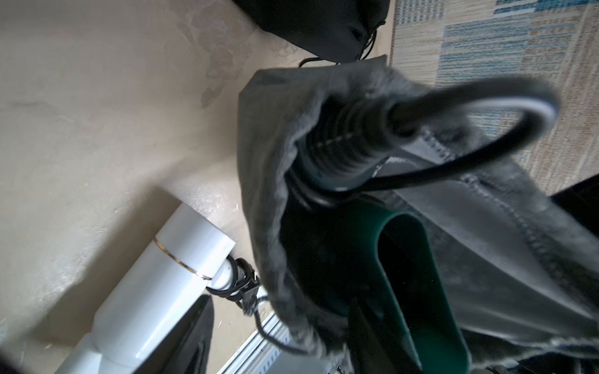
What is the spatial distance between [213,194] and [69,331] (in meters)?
0.161

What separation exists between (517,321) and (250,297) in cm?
23.5

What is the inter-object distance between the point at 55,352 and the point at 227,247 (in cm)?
15.5

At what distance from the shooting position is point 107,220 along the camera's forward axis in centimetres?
18.0

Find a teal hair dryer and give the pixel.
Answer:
(406, 263)

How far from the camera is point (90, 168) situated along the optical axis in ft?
0.534

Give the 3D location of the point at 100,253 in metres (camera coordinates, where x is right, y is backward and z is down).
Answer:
(-0.171, -0.182, 0.054)

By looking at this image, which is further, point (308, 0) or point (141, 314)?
point (308, 0)

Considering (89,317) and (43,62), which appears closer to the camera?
(43,62)

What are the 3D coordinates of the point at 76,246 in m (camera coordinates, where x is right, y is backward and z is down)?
(-0.179, -0.168, 0.045)

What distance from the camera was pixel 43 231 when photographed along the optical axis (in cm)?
15.0

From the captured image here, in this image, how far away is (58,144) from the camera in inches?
5.72

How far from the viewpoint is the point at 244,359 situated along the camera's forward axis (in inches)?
15.13

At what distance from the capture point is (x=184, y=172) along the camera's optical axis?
22.3 centimetres

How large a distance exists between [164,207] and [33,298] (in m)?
0.106

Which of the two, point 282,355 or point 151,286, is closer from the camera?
point 151,286

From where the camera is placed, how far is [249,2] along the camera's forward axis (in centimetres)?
22.8

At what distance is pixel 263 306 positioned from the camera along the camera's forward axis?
0.391 m
